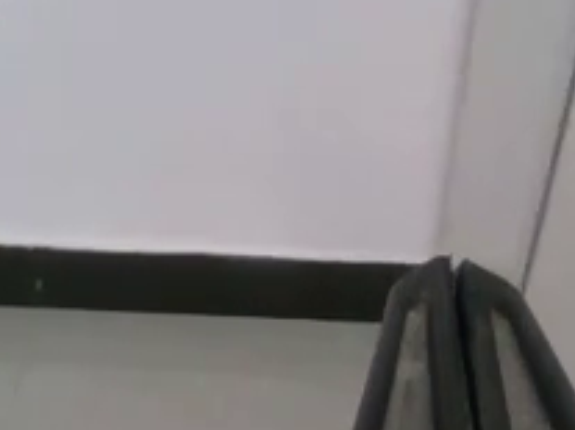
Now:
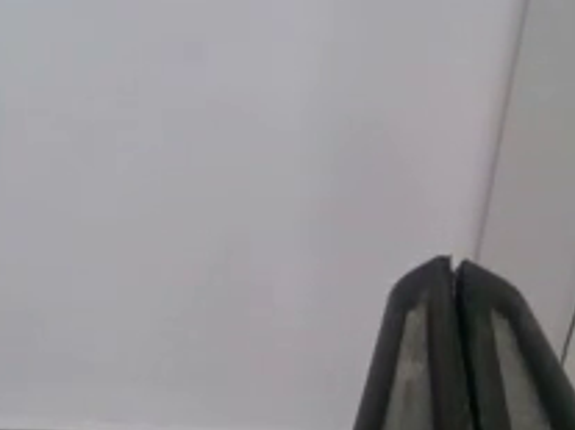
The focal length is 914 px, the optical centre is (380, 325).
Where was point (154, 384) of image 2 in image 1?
[77, 171]
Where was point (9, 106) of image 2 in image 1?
out of view
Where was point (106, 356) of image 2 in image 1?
[15, 128]
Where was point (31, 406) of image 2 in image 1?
out of view
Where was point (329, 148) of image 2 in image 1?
out of view
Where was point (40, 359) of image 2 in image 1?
out of view
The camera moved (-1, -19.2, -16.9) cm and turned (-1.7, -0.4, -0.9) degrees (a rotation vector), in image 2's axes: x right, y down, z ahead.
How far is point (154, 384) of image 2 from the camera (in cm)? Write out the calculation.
In image 1: (77, 171)
Lens distortion: small
Without the rotation = (77, 171) rotated by (1.7, 0.4, 0.9) degrees = (85, 139)
Parallax in y = 139 - 384 = -245 px
Pixels from centre = 139 - 325 = -186 px
Depth = (focal length × move down - pixels from centre × move ahead) / parallax = (914 × (-19.2) - (-186) × (-16.9)) / (-245) = (-17548.8 - 3143.4) / (-245) = -20692.2 / (-245) = 84.5 cm
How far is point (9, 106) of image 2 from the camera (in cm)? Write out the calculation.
In image 1: out of view, so can't triangulate
Estimated depth ≈ 66.1 cm
